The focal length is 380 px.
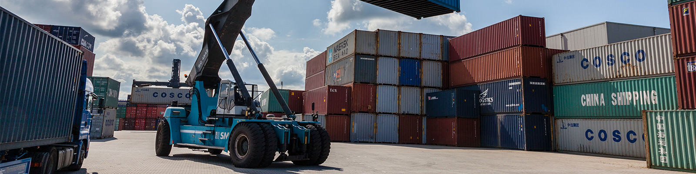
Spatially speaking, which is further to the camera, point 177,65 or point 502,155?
point 177,65

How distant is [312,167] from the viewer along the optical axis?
10.4 m

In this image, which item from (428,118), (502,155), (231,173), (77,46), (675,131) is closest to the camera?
(231,173)

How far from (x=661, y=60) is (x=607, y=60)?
2363mm

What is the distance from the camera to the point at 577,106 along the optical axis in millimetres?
19906

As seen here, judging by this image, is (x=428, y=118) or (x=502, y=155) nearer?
(x=502, y=155)

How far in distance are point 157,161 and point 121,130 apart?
47195 mm

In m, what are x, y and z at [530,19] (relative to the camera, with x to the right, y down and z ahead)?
(10.59, -3.93, 22.27)

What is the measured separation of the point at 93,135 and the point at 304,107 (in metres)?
15.0

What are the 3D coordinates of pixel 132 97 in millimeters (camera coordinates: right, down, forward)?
(-26816, 1323, 47531)

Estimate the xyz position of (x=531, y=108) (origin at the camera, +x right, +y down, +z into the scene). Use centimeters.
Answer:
(1016, 117, 2122)

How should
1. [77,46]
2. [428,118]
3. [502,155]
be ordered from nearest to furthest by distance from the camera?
1. [502,155]
2. [428,118]
3. [77,46]

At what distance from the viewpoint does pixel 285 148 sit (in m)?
9.97

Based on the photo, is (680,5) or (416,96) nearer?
(680,5)

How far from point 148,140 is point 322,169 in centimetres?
1826

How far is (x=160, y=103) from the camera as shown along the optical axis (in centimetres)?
4903

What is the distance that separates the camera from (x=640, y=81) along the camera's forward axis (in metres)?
17.2

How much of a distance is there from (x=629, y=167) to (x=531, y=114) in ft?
29.3

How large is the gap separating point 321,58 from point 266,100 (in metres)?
7.98

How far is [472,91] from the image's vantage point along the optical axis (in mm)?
24688

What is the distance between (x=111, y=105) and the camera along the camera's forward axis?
33.3 metres

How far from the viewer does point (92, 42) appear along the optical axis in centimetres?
3788

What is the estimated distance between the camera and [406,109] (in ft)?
90.3
